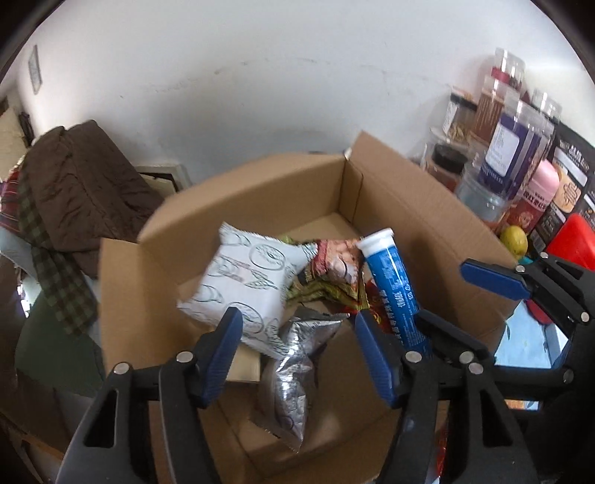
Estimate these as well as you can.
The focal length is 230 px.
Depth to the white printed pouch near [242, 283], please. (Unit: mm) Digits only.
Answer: 154
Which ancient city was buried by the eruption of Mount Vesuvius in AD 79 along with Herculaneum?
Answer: Pompeii
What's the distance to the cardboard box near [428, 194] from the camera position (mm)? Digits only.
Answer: 166
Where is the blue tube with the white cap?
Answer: In the cardboard box
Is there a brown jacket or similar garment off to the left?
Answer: Yes, a brown garment is draped on the left side.
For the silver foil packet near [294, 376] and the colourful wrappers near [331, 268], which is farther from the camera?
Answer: colourful wrappers
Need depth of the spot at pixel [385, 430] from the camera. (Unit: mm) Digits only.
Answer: 146
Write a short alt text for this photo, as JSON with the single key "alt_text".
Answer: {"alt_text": "Black and blue gripper fingers reaching into an open cardboard box that holds several packets and a blue tube"}
